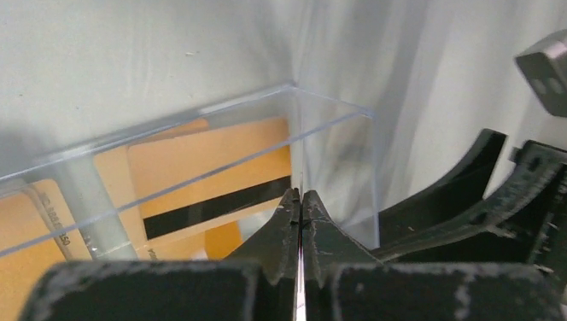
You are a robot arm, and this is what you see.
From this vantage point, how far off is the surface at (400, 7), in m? 0.234 m
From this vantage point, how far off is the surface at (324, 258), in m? 0.081 m
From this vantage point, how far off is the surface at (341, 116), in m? 0.239 m
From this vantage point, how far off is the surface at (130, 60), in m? 0.164 m
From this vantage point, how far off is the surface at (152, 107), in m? 0.176 m
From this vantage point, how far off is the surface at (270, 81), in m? 0.204 m
